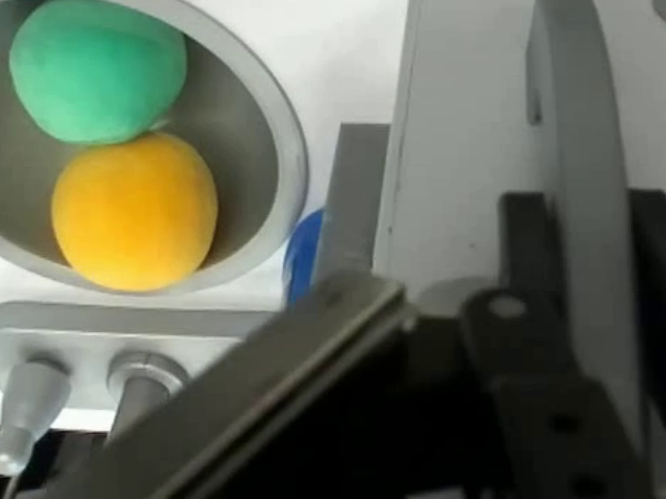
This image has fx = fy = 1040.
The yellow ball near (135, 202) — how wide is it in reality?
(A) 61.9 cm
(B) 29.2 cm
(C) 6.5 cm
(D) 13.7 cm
C

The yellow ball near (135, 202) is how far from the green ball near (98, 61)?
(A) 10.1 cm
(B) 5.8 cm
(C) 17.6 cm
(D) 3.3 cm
B

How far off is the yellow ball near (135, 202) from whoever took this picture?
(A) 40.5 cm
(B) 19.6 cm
A

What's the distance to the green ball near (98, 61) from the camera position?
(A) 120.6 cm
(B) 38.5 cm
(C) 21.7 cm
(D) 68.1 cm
B

